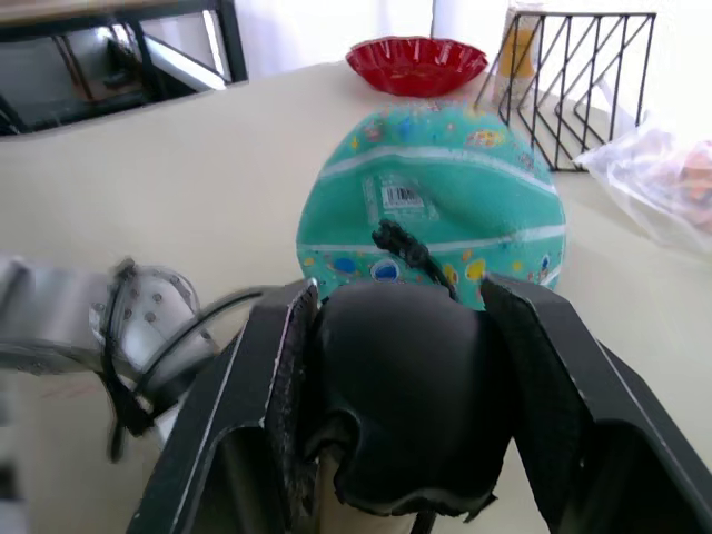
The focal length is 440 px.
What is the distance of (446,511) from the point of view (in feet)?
0.217

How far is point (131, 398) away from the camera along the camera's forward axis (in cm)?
23.2

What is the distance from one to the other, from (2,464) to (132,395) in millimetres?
139

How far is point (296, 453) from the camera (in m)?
0.069

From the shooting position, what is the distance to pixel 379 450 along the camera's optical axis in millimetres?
64

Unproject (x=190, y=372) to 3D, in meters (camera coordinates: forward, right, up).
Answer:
(0.235, -0.090, -0.058)

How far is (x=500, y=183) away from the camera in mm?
227

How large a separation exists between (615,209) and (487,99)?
320 mm

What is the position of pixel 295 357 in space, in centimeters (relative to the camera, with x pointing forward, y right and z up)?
(7.3, -1.1, -1.6)

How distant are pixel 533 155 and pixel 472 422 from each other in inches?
8.72

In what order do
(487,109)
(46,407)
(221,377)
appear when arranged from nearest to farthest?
(221,377), (46,407), (487,109)

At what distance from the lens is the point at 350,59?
759 mm

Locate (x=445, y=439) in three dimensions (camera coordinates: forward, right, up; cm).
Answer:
(6.5, 1.3, -2.6)

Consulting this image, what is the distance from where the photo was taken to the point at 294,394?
0.070 metres

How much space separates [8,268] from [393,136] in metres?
0.226

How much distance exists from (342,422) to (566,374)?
0.034m

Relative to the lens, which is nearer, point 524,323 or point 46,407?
point 524,323

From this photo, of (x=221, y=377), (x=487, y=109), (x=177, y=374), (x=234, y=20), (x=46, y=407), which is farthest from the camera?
(x=234, y=20)

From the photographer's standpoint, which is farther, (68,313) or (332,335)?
(68,313)

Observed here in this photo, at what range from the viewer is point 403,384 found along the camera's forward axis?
0.068m

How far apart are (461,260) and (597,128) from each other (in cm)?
48.4

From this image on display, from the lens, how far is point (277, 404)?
61 mm
